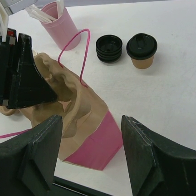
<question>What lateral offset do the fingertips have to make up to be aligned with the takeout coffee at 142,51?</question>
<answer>right: 14.6 cm</answer>
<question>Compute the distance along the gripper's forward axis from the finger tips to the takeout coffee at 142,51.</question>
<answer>32.0 cm</answer>
